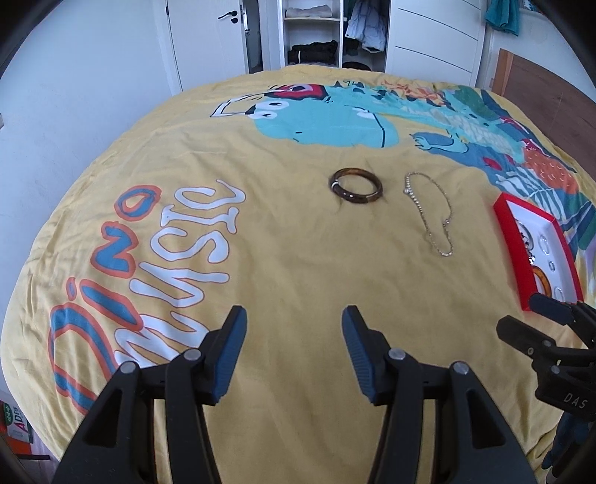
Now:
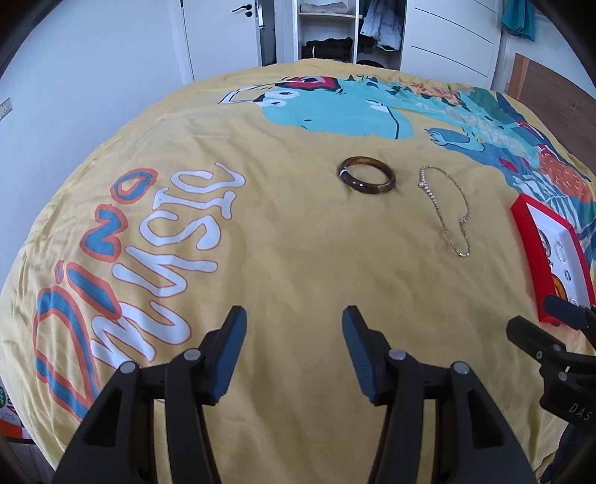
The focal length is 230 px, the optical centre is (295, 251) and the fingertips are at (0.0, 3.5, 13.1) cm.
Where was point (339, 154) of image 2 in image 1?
[329, 166]
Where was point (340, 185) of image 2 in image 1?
[332, 196]
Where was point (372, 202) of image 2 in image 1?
[362, 211]
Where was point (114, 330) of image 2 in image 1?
[137, 340]
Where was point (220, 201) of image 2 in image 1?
[225, 217]
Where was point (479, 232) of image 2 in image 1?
[462, 232]
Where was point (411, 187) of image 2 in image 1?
[397, 194]
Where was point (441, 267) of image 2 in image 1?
[425, 266]
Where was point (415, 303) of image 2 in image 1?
[402, 299]
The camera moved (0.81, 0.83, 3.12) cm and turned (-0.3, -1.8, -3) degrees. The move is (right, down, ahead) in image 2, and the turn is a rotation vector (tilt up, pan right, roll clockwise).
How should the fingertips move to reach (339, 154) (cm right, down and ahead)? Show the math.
Same point in image 1: (329, 166)
Lens distortion: too large to triangulate
Depth by eye ≈ 30.2 cm
Right of the camera ≈ 6.3 cm
Down from the camera ≈ -13.8 cm
From the fingertips = (right, down, depth) - fingertips = (6.3, -13.8, 30.2) - (0.0, 3.5, 13.1) = (6.3, -17.3, 17.1) cm
Between the fingers? no
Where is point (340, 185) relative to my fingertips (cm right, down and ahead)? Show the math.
Same point in image 1: (332, 196)
Lens distortion: too large to triangulate
Depth by eye ≈ 26.7 cm
Right of the camera ≈ 5.6 cm
Down from the camera ≈ -8.0 cm
From the fingertips = (right, down, depth) - fingertips = (5.6, -8.0, 26.7) - (0.0, 3.5, 13.1) = (5.6, -11.5, 13.6) cm
Between the fingers? no
